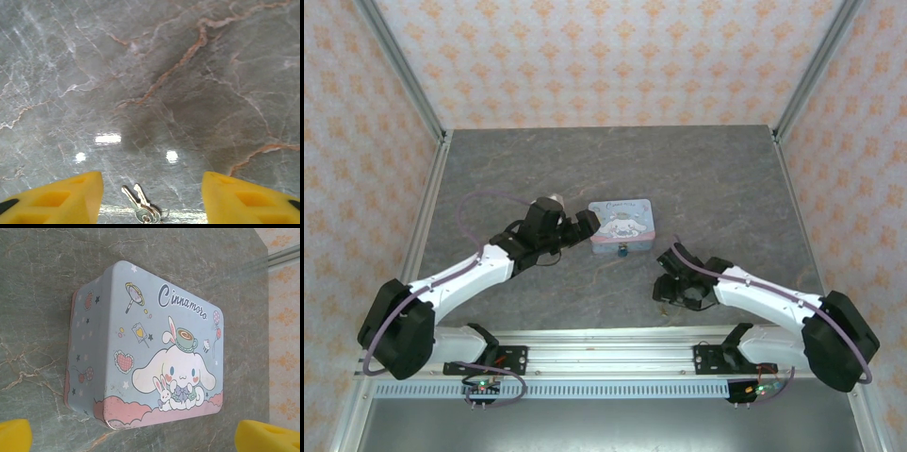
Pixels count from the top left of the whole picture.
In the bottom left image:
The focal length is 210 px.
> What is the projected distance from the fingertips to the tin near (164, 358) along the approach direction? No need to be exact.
9 cm
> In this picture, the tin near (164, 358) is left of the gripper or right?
right
